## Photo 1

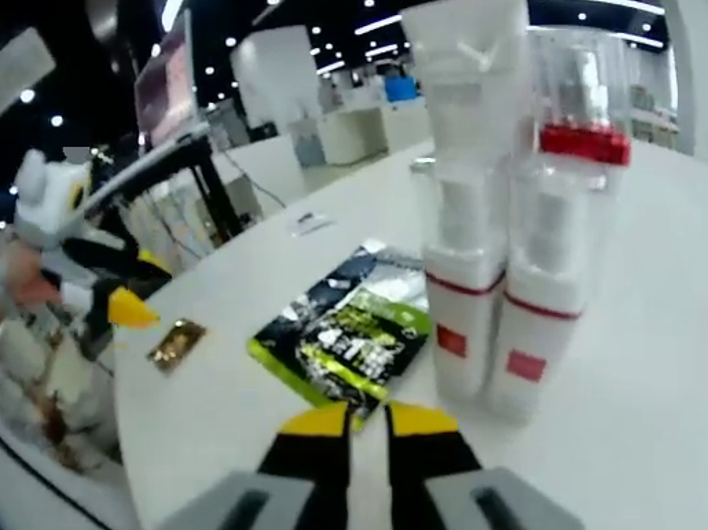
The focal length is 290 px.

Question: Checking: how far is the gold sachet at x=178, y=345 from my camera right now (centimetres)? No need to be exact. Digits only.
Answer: 24

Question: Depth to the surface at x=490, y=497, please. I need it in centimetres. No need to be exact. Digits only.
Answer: 5

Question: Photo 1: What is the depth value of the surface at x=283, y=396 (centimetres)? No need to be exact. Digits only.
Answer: 17

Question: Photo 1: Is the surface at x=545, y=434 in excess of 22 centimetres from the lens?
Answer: No.

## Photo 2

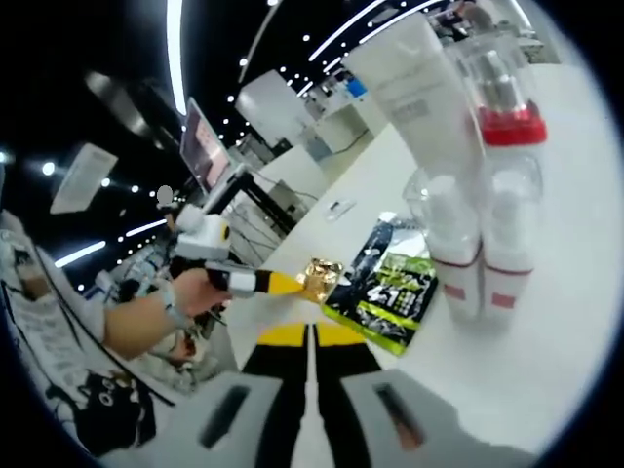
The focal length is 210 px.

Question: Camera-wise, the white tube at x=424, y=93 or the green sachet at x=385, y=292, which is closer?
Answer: white tube

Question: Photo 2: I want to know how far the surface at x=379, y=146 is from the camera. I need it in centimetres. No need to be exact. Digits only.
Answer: 49

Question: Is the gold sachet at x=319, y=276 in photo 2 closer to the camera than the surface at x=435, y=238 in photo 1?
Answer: No.

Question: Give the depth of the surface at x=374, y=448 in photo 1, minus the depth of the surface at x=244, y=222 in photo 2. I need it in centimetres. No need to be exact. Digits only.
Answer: -143

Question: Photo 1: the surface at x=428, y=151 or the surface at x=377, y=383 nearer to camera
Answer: surface at x=377, y=383

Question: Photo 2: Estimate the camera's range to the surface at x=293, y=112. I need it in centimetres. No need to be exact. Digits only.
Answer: 363

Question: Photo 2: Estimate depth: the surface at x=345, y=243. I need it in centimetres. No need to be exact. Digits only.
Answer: 31

